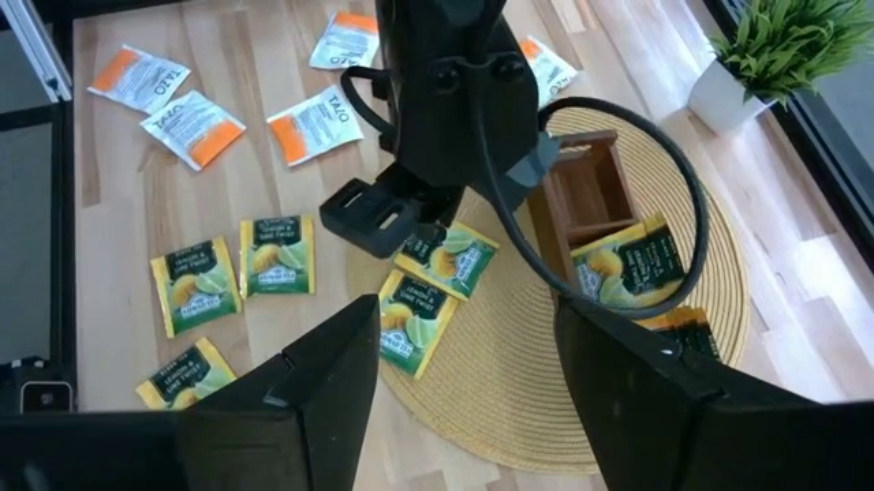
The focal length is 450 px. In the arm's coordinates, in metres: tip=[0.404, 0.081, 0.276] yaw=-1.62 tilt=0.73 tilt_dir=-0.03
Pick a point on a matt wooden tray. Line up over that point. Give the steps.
Matt wooden tray: pixel (581, 192)
Spot straight below the gripper: (455, 384)
Gap right in the image: about 0.120 m
Gap up in the image: about 0.169 m
Image right, in the arm's axes = (cos(yaw), sin(yaw)) = (cos(-1.62), sin(-1.62)) = (-0.049, -0.999)
Image up, in the arm's axes = (-sin(yaw), cos(yaw)) = (0.999, -0.049)
Move = gap right * image right + gap up * image up = 0.120 * (-0.049, -0.999) + 0.169 * (0.999, -0.049) = (0.163, -0.128) m
New position = tip + move = (0.404, 0.081) + (0.163, -0.128) = (0.567, -0.047) m
Distance to move = sqrt(0.163^2 + (-0.128)^2) = 0.207 m
Lined up to begin with (within 0.02 m)? 0.207 >= 0.02, so no
